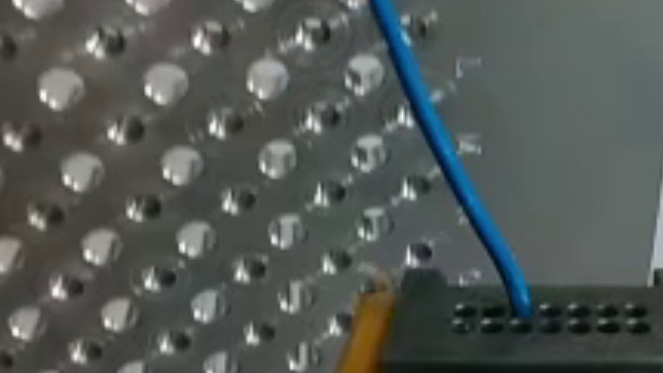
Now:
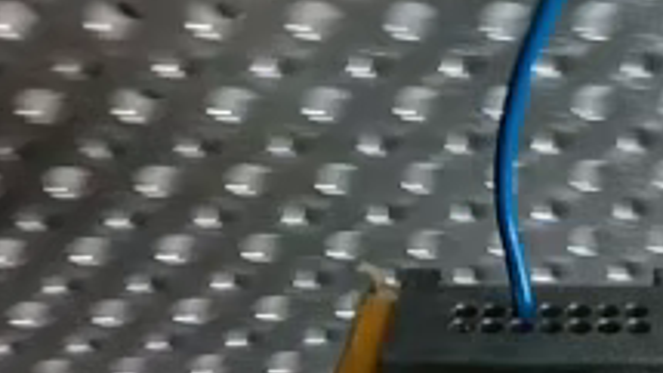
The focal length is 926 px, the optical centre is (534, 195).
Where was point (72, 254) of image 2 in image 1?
out of view
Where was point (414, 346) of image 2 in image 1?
on the gripper
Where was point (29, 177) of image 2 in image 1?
out of view
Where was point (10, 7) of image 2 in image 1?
out of view
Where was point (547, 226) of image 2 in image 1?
out of view
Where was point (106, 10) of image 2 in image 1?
out of view
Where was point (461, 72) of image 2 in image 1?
out of view
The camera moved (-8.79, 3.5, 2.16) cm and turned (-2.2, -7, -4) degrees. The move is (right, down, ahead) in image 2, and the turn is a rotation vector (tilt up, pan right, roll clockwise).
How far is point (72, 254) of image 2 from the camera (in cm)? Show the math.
In image 1: out of view, so can't triangulate
Depth ≈ 22.9 cm
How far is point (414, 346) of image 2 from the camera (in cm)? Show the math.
In image 1: it moves with the camera, so can't triangulate
Depth ≈ 11.4 cm
